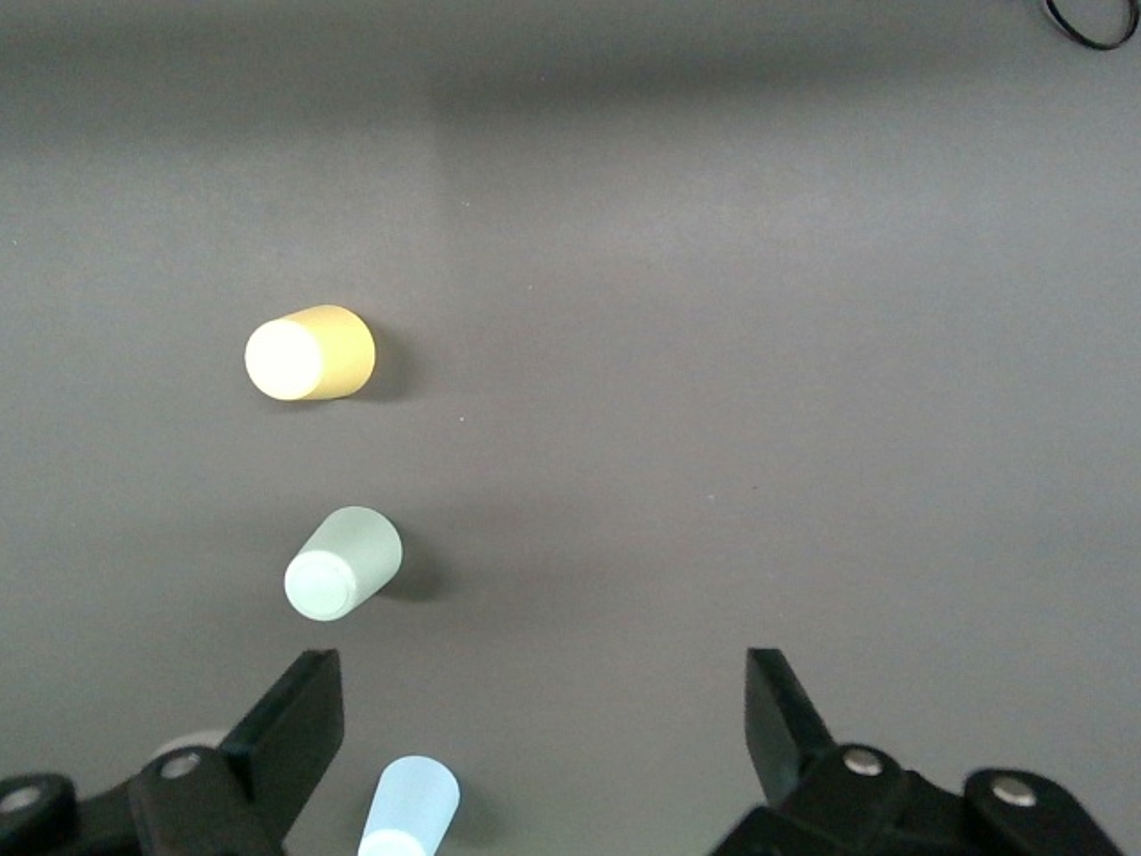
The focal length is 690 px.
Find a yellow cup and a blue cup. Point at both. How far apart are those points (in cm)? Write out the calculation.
Yellow cup: at (309, 353), depth: about 48.1 cm
Blue cup: at (410, 806), depth: about 57.8 cm
Gap in the image plane: about 37.4 cm
Depth gap = 57.8 - 48.1 = 9.7 cm
Straight-line distance = sqrt(gap in the image plane^2 + depth gap^2) = sqrt(37.4^2 + 9.7^2) = 38.6 cm
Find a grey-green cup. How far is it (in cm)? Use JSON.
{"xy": [344, 562], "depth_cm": 51.0}
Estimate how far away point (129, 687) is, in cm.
63.0
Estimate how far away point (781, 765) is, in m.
0.121
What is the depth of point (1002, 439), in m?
0.558
